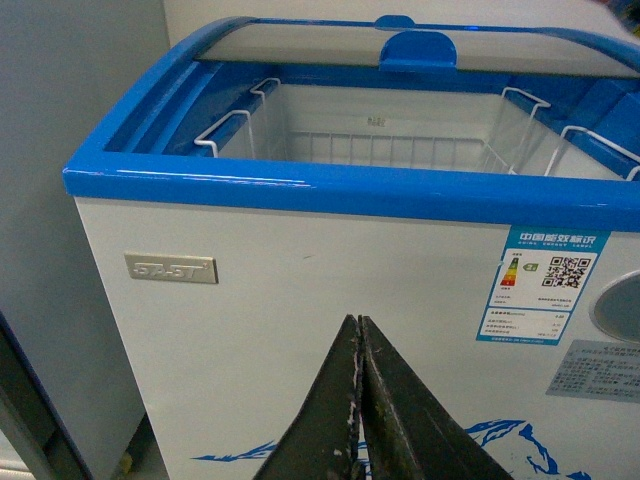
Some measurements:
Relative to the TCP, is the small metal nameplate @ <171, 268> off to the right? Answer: no
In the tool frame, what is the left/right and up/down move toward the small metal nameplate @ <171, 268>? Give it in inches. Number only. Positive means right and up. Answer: [-5, -4]
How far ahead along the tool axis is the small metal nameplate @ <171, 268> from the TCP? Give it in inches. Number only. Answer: 7
